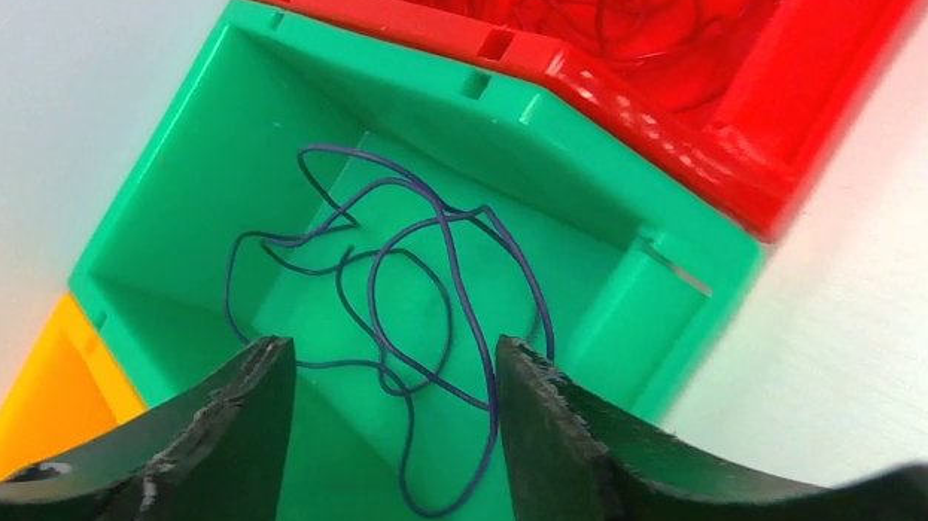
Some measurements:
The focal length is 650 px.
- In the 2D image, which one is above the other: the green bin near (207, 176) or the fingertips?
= the green bin near (207, 176)
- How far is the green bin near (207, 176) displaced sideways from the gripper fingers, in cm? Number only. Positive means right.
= -7.0
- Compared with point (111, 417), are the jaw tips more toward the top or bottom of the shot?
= top
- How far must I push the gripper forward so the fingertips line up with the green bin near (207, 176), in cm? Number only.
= 9.7
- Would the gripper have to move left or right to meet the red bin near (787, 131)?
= right
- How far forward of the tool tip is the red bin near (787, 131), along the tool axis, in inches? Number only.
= 1.3
